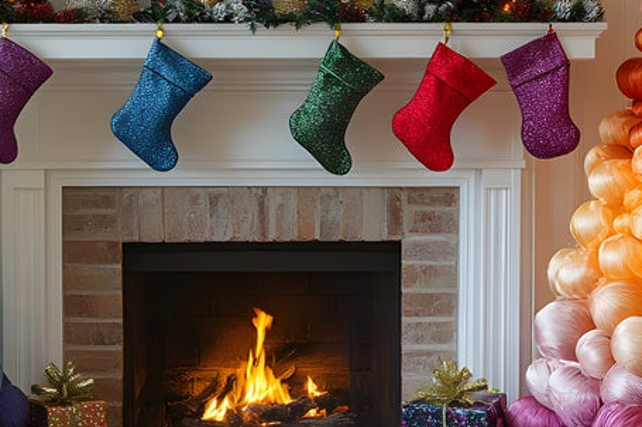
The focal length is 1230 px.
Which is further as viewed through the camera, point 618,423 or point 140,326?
point 140,326

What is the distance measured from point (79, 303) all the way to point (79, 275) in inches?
2.8

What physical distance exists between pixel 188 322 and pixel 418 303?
590 mm

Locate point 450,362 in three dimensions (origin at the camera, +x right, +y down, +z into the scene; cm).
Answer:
(31, 36, 298)

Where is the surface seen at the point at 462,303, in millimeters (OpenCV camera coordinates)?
(347, 222, 3070)

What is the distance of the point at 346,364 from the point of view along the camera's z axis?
10.6ft

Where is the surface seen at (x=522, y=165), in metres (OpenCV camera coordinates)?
(0.49, -0.12, 3.02)

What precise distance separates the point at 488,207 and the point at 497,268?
15 centimetres

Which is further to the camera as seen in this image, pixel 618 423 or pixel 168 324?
pixel 168 324

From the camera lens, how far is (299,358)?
3.23 meters

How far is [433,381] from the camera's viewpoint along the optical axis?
9.71 ft

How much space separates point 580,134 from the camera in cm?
311

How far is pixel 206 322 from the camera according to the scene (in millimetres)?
3175

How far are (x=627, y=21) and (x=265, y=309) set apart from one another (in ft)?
3.84

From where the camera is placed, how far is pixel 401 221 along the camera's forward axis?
10.1 feet

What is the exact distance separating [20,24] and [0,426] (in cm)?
91

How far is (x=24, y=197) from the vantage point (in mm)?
2988

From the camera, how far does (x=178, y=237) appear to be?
3.04 m

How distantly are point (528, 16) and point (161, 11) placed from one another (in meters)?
0.85

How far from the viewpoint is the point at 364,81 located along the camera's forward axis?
2.80 meters
